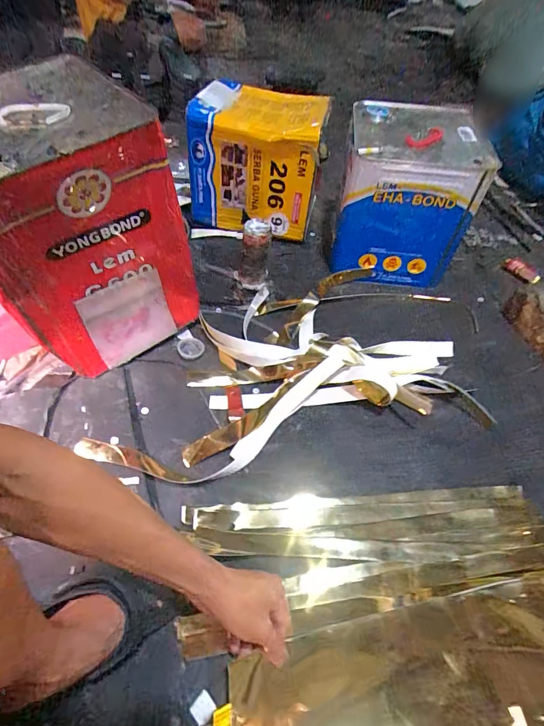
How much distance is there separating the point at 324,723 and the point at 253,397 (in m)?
0.417

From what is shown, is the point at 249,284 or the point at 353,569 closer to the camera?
the point at 353,569

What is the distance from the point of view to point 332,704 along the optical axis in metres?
0.430

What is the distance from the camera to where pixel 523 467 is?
0.594m

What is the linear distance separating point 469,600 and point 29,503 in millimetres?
509

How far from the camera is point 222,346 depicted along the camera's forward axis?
2.218ft

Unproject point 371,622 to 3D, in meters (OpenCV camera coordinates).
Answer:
(0.119, 0.311, 0.461)

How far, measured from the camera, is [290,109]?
2.542 feet

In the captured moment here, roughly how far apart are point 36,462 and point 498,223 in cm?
112.7

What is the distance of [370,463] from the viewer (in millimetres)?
603

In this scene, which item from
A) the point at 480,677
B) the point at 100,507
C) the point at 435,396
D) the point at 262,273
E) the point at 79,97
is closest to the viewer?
the point at 100,507

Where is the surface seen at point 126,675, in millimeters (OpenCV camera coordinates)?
(-170, 366, 452)

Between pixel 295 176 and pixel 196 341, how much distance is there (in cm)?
37.9

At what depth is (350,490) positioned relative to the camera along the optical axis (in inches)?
22.94

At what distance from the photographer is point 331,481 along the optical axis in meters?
0.590

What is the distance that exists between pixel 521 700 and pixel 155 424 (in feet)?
1.863

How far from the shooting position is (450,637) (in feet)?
1.460

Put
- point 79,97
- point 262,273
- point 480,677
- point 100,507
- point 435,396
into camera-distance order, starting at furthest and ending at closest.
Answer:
point 262,273 > point 435,396 > point 79,97 > point 480,677 > point 100,507

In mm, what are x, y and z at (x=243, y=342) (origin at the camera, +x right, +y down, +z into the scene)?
(-50, -36, 668)

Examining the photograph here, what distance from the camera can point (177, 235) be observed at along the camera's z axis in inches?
23.46

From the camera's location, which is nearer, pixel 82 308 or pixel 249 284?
pixel 82 308

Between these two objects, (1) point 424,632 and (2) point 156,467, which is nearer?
(1) point 424,632

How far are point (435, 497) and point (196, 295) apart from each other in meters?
0.526
